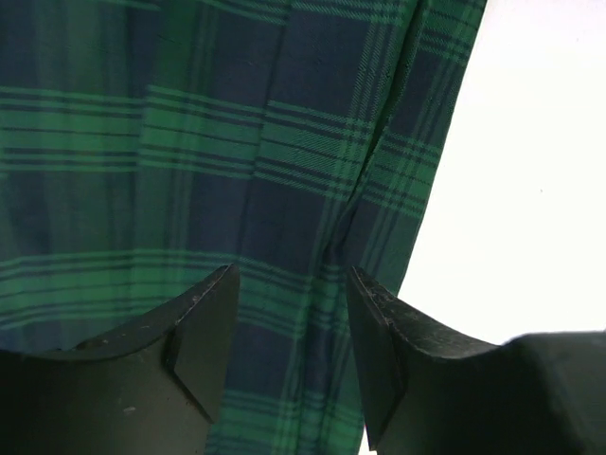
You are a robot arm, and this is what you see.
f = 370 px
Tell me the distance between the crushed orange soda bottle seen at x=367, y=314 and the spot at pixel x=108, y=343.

not in view

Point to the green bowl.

can't see any green bowl

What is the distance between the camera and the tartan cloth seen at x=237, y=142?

19.7 cm

